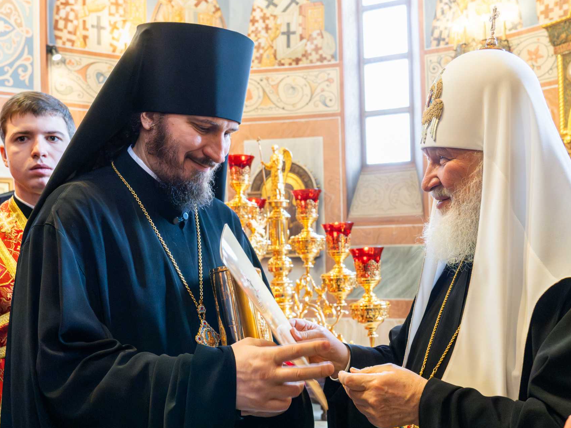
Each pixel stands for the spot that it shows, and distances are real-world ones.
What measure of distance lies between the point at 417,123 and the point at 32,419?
29.0ft

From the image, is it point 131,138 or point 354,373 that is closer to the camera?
point 354,373

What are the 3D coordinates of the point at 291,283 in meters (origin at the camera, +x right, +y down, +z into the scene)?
(0.04, 0.48, 4.44)

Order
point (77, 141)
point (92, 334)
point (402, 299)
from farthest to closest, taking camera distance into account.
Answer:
point (402, 299) > point (77, 141) > point (92, 334)

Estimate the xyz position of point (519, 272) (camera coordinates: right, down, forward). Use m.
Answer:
(0.68, 0.17, 1.83)

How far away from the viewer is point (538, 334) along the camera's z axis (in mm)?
1692

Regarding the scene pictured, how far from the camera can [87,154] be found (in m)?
2.32

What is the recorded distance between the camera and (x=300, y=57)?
10.4m

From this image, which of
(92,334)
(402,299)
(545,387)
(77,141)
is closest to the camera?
(545,387)

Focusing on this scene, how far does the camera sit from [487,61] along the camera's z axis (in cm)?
204

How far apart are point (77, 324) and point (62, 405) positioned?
0.24m

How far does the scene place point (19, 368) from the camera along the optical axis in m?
1.98

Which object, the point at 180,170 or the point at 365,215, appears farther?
the point at 365,215

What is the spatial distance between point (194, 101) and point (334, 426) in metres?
1.28

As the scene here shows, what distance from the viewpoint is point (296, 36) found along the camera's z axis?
1041 cm

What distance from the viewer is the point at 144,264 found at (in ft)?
7.24

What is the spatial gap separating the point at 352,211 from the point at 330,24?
305 cm

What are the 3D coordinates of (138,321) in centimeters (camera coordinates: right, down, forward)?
(-47, 35, 212)

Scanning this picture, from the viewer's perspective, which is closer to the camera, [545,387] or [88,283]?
[545,387]

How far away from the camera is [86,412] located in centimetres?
187

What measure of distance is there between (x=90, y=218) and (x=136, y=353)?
0.49m

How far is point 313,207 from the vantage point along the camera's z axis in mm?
4084

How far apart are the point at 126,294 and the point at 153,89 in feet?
2.51
